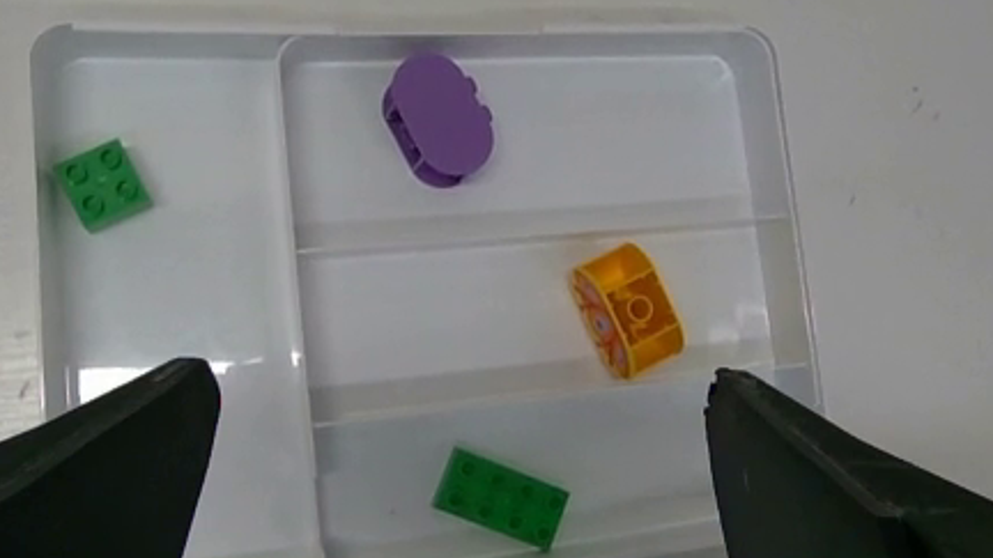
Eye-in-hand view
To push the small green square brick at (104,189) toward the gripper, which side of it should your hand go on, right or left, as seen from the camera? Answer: left
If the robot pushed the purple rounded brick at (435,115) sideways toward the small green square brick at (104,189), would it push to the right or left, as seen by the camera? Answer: left
